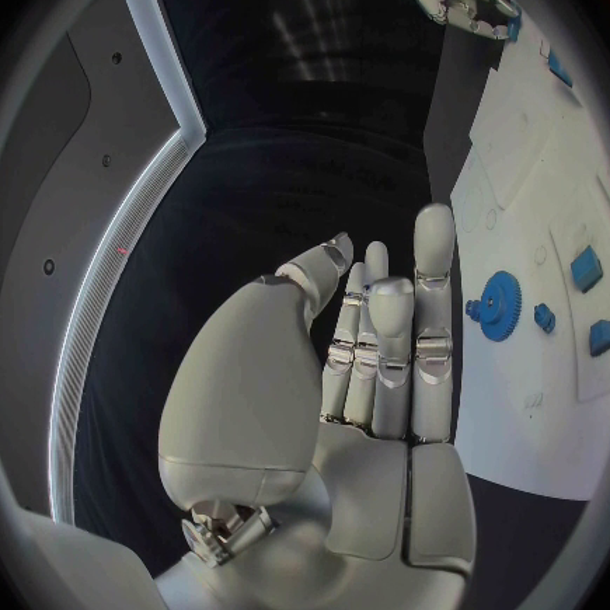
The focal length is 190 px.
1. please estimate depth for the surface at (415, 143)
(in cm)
Its depth is about 76.3 centimeters.
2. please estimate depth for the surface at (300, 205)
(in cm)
Its depth is about 77.1 centimeters.
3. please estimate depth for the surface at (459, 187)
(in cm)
Its depth is about 27.4 centimeters.
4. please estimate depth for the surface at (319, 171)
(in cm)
Its depth is about 80.7 centimeters.
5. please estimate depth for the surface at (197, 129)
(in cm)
Its depth is about 105.8 centimeters.
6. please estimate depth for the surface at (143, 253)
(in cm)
Its depth is about 91.7 centimeters.
